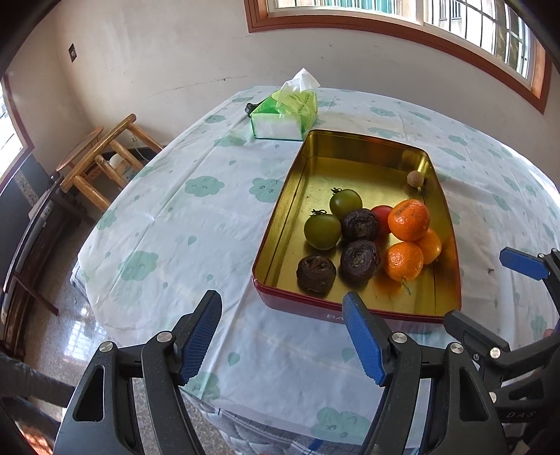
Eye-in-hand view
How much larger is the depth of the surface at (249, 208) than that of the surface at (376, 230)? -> 7.0 cm
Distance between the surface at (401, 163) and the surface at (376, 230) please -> 15.3 cm
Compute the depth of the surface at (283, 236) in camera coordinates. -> 23.4 cm
